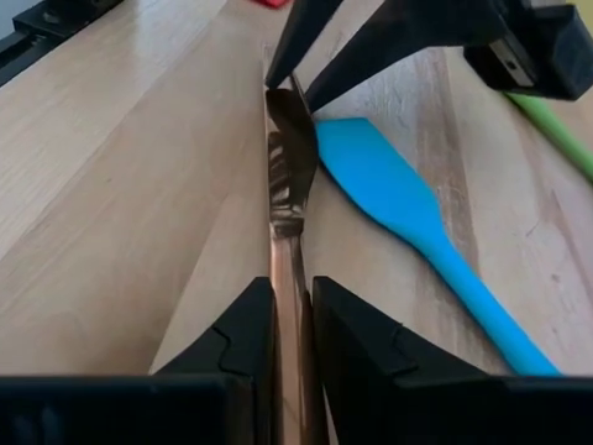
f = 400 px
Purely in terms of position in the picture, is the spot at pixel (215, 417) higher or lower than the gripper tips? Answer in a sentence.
In the picture, the spot at pixel (215, 417) appears lower than the gripper tips.

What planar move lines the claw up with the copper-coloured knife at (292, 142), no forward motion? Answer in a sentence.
The planar move that aligns the end effector with the copper-coloured knife at (292, 142) is 4mm to the right and 32mm up.

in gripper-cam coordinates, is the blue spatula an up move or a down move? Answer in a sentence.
In the wrist camera frame, the gripper points at the blue spatula by going up.

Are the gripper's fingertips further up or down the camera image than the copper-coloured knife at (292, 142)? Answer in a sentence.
In the camera image, the gripper's fingertips appear further down.

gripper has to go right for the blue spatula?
yes

